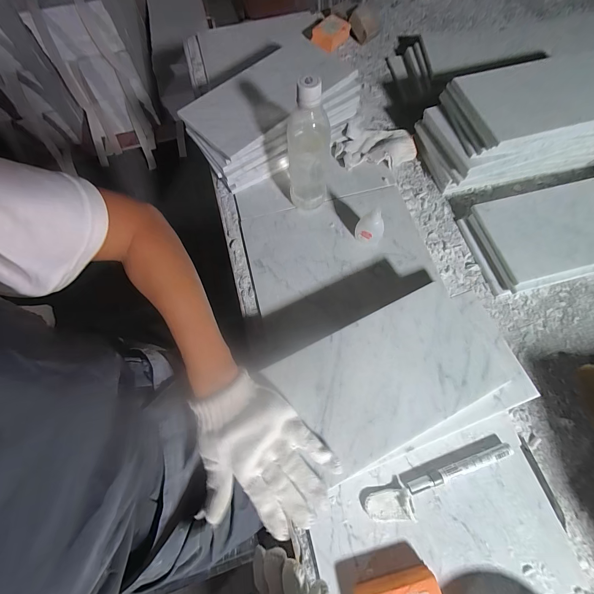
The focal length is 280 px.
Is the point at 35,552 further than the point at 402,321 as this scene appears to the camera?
No

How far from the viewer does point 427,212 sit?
1.751 ft

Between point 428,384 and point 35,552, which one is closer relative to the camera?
point 35,552

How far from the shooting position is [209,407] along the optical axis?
0.296 m

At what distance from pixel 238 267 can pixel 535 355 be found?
19.66 inches

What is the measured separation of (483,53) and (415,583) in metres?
0.955

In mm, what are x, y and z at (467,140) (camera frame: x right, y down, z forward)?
(290, -266, 480)

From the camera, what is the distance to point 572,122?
44.1 centimetres

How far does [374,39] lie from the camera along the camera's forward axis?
2.381ft

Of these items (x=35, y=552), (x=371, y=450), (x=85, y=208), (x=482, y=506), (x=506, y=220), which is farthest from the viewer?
(x=506, y=220)

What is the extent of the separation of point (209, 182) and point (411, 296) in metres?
1.545

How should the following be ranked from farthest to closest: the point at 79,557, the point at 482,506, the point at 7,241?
the point at 482,506 > the point at 7,241 > the point at 79,557

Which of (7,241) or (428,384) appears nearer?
(7,241)

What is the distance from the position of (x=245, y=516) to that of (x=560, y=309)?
0.600 metres

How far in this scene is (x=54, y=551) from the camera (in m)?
0.161

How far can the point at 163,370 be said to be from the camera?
389 mm

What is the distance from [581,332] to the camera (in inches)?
17.75

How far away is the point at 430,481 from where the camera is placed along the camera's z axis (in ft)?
1.190

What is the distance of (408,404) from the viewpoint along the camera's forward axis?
0.342m

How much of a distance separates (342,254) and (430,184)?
247 millimetres

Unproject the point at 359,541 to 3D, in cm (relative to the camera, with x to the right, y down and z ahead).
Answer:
(7.7, 30.3, 35.0)

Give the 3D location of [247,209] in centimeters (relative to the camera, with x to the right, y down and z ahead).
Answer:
(-9.5, -16.5, 53.5)

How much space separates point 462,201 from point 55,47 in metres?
1.730
